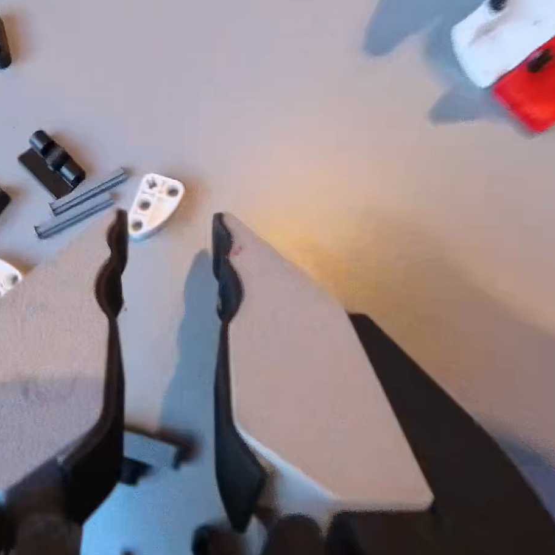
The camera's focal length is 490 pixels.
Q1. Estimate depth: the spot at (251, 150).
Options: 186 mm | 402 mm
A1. 186 mm

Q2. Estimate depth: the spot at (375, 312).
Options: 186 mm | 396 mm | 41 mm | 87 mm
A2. 186 mm

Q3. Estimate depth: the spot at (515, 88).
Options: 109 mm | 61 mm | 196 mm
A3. 196 mm

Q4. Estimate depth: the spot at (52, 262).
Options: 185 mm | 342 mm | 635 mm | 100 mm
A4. 100 mm

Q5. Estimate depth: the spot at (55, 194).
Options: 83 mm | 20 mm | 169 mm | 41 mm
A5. 169 mm

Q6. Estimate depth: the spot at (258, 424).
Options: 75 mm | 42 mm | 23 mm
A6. 75 mm

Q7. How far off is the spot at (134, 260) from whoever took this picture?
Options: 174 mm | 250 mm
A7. 174 mm

